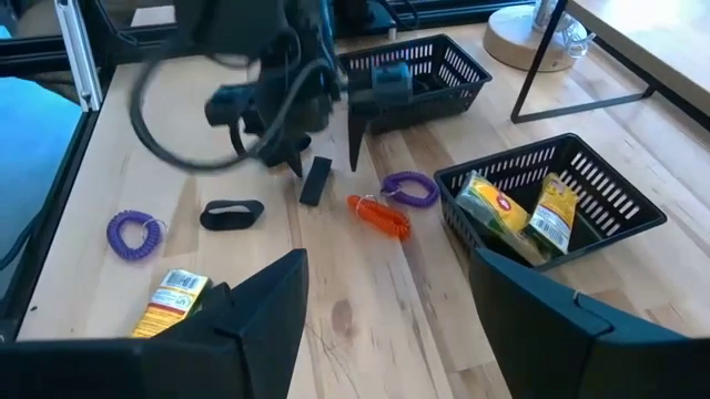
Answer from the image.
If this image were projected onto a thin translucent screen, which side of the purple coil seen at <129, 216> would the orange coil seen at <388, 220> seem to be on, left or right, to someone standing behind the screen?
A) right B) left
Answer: B)
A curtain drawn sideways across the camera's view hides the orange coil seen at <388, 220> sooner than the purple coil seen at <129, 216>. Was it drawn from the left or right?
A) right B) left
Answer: A)
